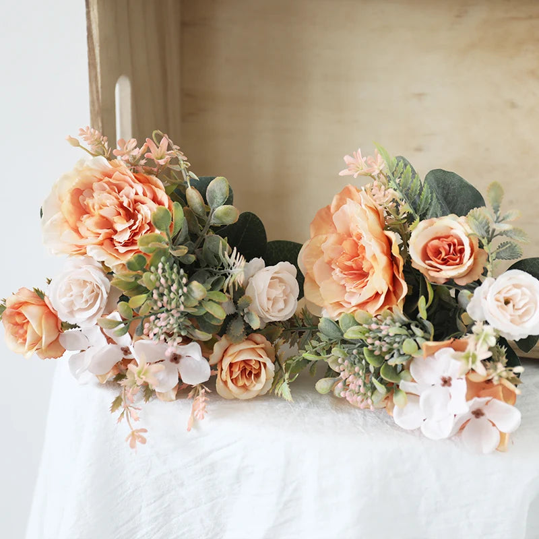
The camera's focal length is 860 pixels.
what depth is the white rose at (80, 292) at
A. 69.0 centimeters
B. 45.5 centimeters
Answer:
A
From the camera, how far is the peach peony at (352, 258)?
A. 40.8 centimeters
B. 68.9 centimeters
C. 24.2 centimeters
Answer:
B
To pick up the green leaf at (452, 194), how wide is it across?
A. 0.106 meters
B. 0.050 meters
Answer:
B
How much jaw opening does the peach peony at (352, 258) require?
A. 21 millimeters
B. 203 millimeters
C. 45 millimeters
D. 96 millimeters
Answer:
D
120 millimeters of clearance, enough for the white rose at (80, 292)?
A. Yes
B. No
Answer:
A
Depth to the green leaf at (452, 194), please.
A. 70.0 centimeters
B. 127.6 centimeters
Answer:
A
